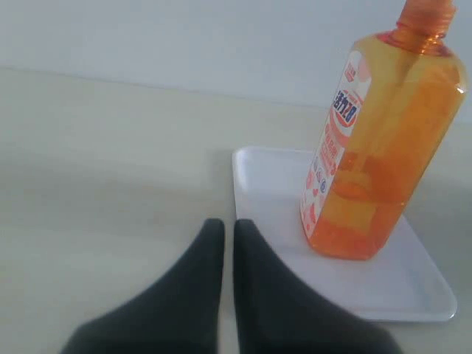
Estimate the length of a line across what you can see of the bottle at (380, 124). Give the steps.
Real span ≈ 9.7 cm
Edges: (331, 106), (437, 146)
Span in pixels = √((437 - 331)² + (146 - 106)²) = 113 px
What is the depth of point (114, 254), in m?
0.34
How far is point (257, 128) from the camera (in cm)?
58.3
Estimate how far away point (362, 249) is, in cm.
35.9
